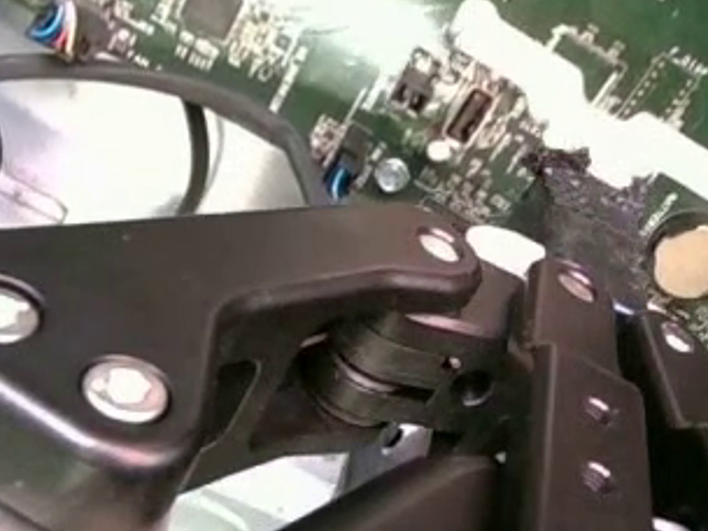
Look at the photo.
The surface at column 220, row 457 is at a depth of 10 centimeters.
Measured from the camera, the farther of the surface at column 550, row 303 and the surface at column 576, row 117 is the surface at column 576, row 117.
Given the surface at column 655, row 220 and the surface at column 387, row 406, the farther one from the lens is the surface at column 655, row 220.
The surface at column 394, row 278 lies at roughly 11 centimeters from the camera.
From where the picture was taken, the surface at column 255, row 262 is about 10 centimeters away.
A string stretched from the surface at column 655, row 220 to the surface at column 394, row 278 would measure 12 centimeters.
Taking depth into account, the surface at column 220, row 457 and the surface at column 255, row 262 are 2 centimeters apart.
